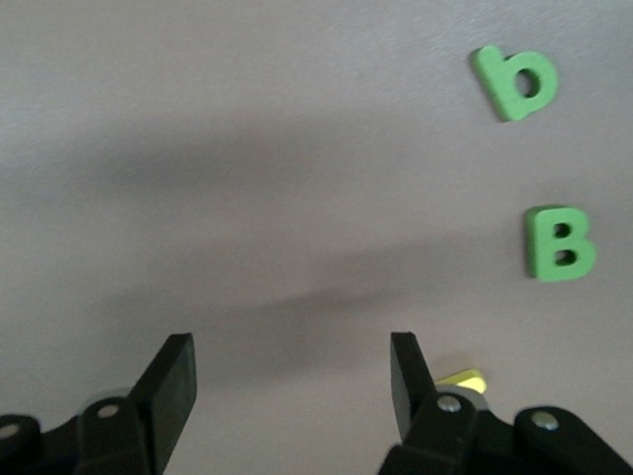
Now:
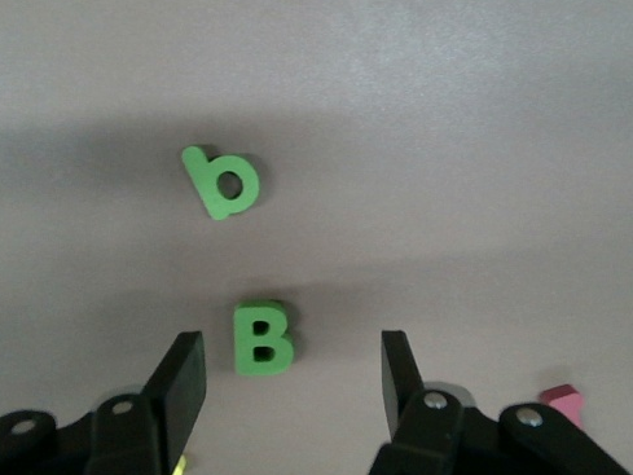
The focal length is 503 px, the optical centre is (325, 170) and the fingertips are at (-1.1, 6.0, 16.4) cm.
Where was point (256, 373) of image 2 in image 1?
[558, 278]
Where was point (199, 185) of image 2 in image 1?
[496, 86]
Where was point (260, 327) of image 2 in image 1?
[562, 229]
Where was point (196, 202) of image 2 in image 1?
[491, 106]
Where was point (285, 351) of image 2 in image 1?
[587, 252]
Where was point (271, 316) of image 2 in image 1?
[572, 217]
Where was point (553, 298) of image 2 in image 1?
out of view
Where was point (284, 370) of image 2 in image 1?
[586, 273]
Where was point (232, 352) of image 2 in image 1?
[532, 258]
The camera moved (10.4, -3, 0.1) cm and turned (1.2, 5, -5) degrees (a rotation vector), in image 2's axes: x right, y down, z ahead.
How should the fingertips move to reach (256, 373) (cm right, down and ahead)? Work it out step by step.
In image 1: (558, 278)
Lens distortion: small
Corrected for the turn = (558, 278) rotated by (-1.2, -5, 5) degrees = (497, 303)
Shift in x = 497 - 256 = 241 px
Pixels from centre = 497 - 325 = 172 px
Depth = (focal length * move right - pixels from centre * move ahead) / shift = (503 * 10.4 - 172 * 0.1) / 241 = (5231.2 - 17.2) / 241 = 5214 / 241 = 21.6 cm
Right of the camera = (x - centre x) * depth / focal length = (256 - 325) * 21.6 / 503 = -3.0 cm
Down from the camera = (y - centre y) * depth / focal length = (373 - 170) * 21.6 / 503 = 8.7 cm
From the fingertips = (right, down, depth) - fingertips = (-3.0, 8.7, 21.6) - (-1.1, 6.0, 16.4) = (-1.9, 2.7, 5.2) cm
Between the fingers? no
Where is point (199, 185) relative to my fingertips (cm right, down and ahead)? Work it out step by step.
In image 1: (496, 86)
Lens distortion: small
Corrected for the turn = (496, 86) rotated by (-1.2, -5, 5) degrees = (454, 112)
Shift in x = 454 - 199 = 255 px
Pixels from centre = 454 - 325 = 129 px
Depth = (focal length * move right - pixels from centre * move ahead) / shift = (503 * 10.4 - 129 * 0.1) / 255 = (5231.2 - 12.9) / 255 = 5218.3 / 255 = 20.5 cm
Right of the camera = (x - centre x) * depth / focal length = (199 - 325) * 20.5 / 503 = -5.1 cm
Down from the camera = (y - centre y) * depth / focal length = (185 - 170) * 20.5 / 503 = 0.6 cm
From the fingertips = (right, down, depth) - fingertips = (-5.1, 0.6, 20.5) - (-1.1, 6.0, 16.4) = (-4.0, -5.4, 4.1) cm
Between the fingers? no
